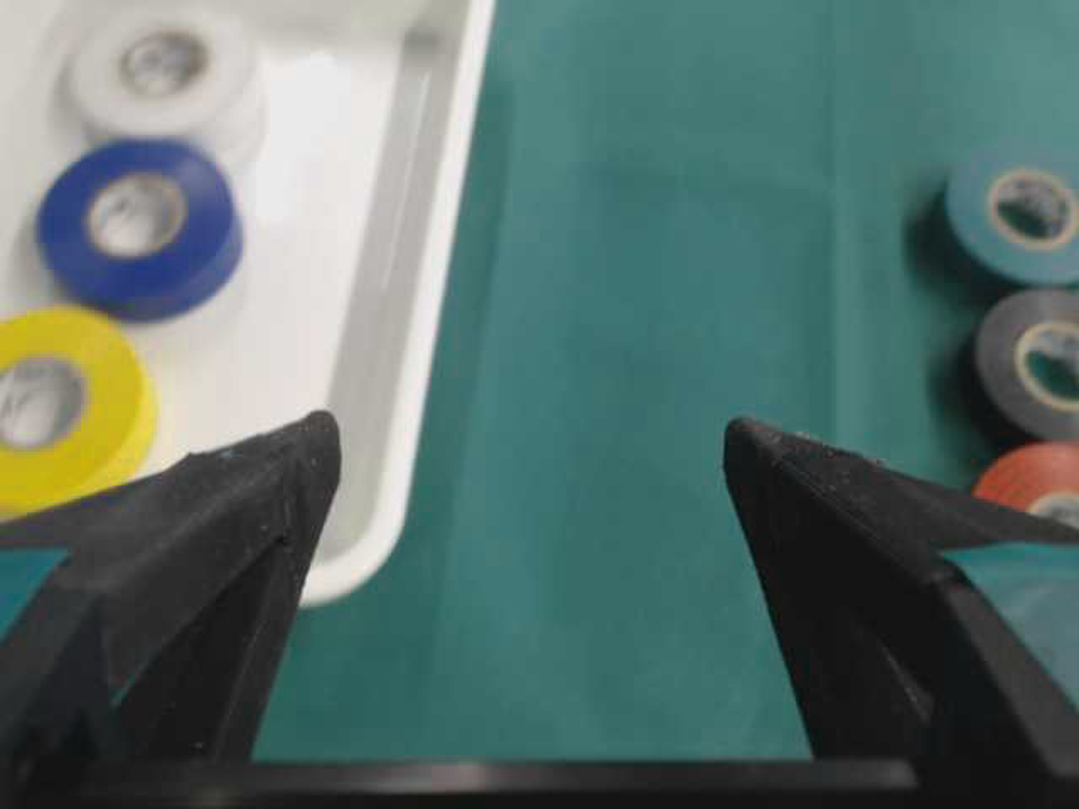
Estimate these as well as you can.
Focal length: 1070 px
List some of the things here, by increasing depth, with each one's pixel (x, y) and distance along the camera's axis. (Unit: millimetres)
red tape roll: [1039, 479]; 385 mm
yellow tape roll: [78, 407]; 402 mm
black tape roll: [1027, 346]; 410 mm
blue tape roll: [132, 230]; 431 mm
white plastic tray: [348, 201]; 447 mm
blue tape roll: [1015, 211]; 450 mm
white tape roll: [191, 75]; 465 mm

